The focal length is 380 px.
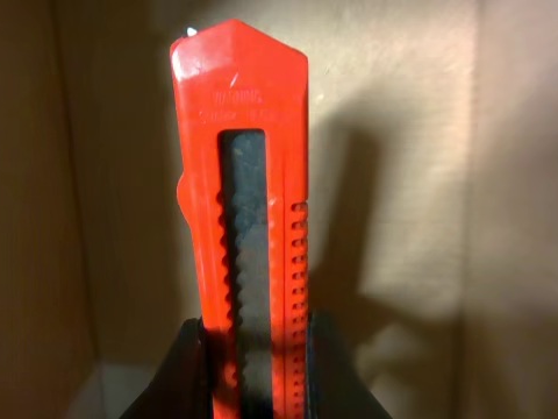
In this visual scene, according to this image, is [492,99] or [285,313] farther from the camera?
[492,99]

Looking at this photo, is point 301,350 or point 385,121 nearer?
point 301,350

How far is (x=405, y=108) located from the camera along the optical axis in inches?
4.54

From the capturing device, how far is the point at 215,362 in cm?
7.6

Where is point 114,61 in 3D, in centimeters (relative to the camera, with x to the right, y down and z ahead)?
(-5.3, -4.7, 11.6)

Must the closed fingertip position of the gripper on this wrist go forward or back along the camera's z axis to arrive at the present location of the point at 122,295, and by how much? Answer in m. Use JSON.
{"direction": "forward", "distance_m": 0.037}

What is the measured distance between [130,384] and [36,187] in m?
0.08

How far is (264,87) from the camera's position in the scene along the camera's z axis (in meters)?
0.06

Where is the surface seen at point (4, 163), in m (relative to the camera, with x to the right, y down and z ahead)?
(-0.078, -0.013, 0.100)

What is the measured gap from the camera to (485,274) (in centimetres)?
12.1

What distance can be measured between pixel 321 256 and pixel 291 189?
63mm

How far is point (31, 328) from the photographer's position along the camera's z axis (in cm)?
10.9

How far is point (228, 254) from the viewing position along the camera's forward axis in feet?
0.23

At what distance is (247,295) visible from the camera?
74mm

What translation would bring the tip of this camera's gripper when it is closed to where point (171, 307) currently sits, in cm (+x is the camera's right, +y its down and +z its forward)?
(-3.1, 0.1, 3.7)

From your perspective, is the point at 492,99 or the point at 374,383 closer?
the point at 492,99

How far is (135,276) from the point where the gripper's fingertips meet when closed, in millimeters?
57

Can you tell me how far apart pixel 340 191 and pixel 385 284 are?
0.113 feet

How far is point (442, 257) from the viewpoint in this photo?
124 millimetres

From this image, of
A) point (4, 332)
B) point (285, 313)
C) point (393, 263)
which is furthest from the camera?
point (393, 263)

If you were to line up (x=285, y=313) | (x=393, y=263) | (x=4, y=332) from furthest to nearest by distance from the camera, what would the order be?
1. (x=393, y=263)
2. (x=4, y=332)
3. (x=285, y=313)

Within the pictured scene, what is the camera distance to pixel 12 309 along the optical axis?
0.335 feet

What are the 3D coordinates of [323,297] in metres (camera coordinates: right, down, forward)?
(0.015, 0.029, 0.128)

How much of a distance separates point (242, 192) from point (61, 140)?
0.282 ft

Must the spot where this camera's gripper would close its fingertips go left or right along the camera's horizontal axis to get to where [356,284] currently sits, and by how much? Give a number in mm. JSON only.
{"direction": "right", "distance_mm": 33}

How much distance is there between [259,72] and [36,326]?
105 mm

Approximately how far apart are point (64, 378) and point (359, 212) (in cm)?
11.3
